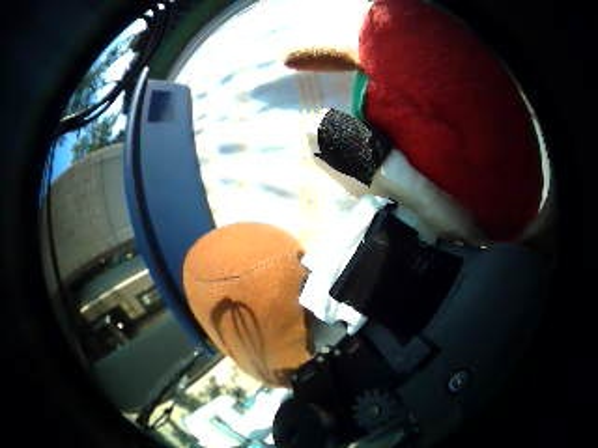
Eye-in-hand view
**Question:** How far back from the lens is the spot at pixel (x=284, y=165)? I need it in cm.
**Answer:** 9.7 cm

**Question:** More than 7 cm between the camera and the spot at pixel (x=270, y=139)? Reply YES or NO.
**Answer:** YES

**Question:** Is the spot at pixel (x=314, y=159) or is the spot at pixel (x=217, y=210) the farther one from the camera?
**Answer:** The spot at pixel (x=217, y=210)

